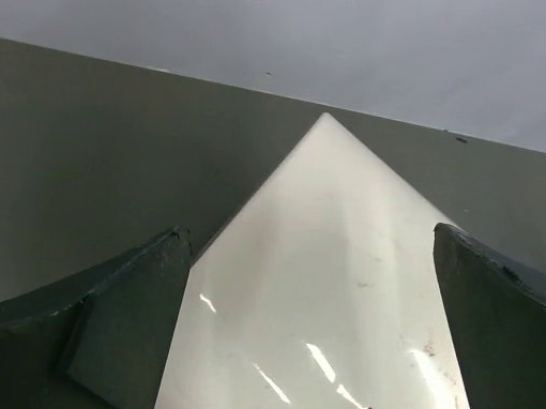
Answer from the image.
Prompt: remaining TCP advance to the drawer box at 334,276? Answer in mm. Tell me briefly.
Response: 16 millimeters or so.

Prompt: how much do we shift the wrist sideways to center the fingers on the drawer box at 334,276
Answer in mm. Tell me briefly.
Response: Just about 12 millimeters right.

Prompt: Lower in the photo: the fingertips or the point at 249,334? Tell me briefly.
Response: The point at 249,334 is lower in the photo.

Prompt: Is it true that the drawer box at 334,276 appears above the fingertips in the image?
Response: No.

